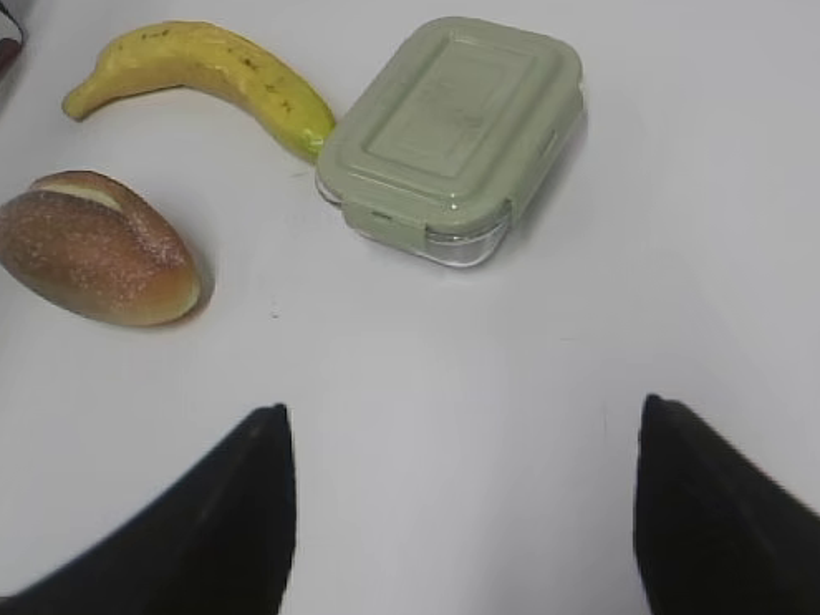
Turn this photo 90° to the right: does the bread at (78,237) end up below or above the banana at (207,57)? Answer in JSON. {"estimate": "above"}
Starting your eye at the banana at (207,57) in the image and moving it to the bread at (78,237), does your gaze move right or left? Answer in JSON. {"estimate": "left"}
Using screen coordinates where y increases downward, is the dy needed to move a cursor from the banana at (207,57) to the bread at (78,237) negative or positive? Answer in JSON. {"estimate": "positive"}
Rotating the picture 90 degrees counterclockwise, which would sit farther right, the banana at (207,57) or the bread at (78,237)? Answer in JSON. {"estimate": "the bread"}
